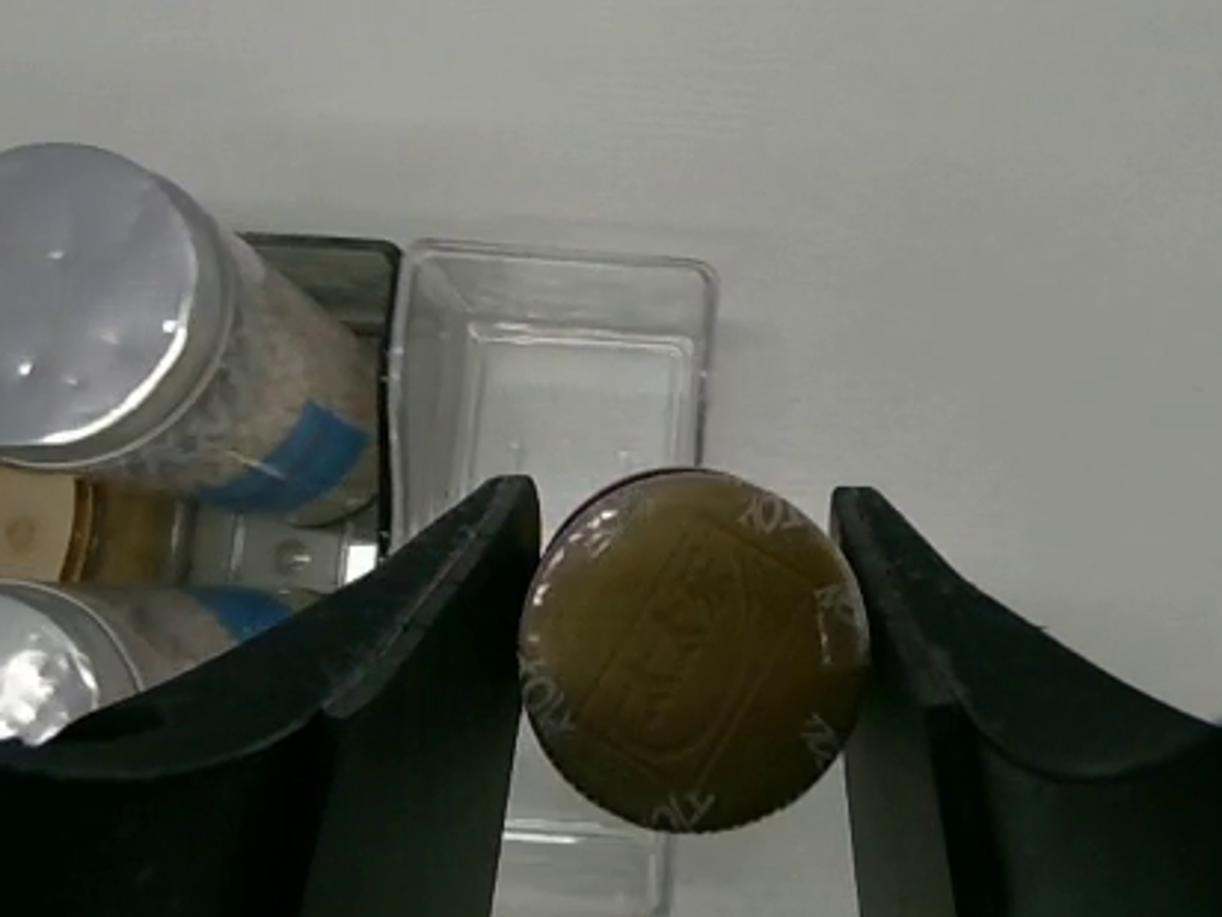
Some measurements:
Input: Would a ruler show the brown round cap at (692, 639) as wider than 0.05 m? Answer in JSON.
Output: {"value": false}
Input: How far is the brown round cap at (692, 639) from where the picture was taken? Answer in m. Answer in JSON.
Output: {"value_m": 0.097}
